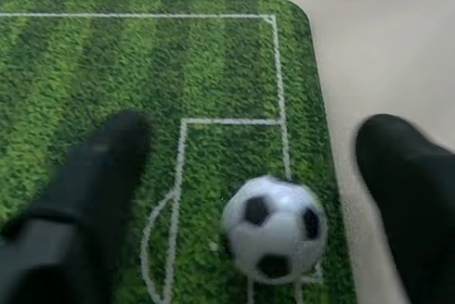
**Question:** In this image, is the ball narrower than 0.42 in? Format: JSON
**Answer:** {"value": false}

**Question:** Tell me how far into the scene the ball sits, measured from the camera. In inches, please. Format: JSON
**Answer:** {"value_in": 3.7}

